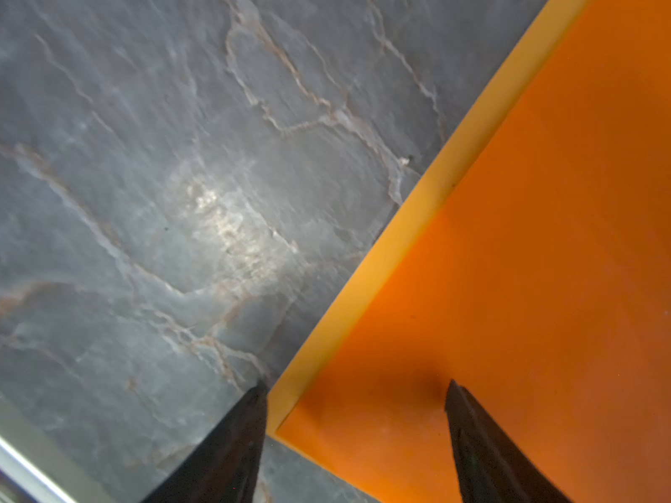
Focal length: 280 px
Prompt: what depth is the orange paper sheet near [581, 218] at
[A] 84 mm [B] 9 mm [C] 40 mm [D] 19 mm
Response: A

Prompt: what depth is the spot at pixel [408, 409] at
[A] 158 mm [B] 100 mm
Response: B

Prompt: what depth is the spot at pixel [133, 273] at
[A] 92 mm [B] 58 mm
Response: A

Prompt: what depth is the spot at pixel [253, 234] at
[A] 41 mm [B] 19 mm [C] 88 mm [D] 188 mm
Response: C

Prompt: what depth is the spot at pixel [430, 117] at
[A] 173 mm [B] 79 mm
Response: B

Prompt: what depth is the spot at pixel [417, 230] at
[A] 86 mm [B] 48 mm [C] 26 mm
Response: A

